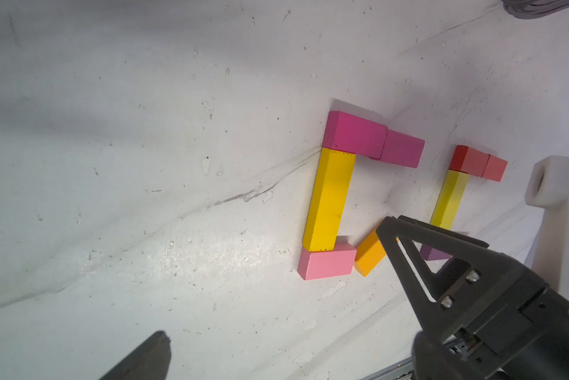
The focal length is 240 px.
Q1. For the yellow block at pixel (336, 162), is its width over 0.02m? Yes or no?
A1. yes

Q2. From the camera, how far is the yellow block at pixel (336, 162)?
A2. about 0.210m

